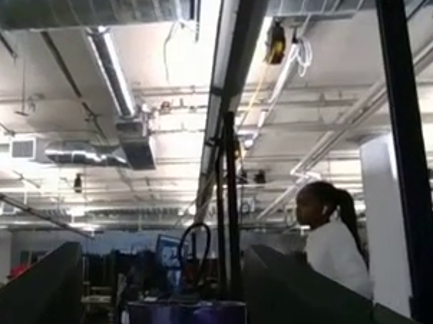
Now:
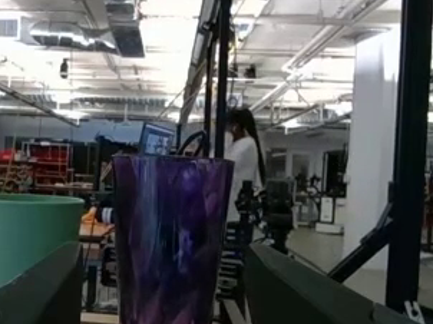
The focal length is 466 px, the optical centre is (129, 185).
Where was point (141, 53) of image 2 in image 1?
[151, 166]
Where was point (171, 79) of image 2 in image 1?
[183, 188]
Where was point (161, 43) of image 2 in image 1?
[170, 155]
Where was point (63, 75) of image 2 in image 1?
[77, 189]
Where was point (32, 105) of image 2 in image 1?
[47, 219]
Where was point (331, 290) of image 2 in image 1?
on the gripper
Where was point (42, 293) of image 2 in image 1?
on the gripper
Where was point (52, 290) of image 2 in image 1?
on the gripper
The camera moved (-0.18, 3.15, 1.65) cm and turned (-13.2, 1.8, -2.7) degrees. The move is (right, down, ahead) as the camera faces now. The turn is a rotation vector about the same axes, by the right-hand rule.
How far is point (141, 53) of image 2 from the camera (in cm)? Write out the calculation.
In image 1: (151, 166)
Lens distortion: small
Corrected for the turn = (151, 166) rotated by (13.2, -1.8, 2.7) degrees = (140, 56)
Shift in y = 56 - 53 = 3 px, too small to triangulate
Depth by eye ~ 535.9 cm
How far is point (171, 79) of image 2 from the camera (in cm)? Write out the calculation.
In image 1: (183, 188)
Lens distortion: small
Corrected for the turn = (183, 188) rotated by (13.2, -1.8, 2.7) degrees = (172, 81)
Shift in y = 81 - 79 = 2 px, too small to triangulate
Depth by eye ~ 554.8 cm
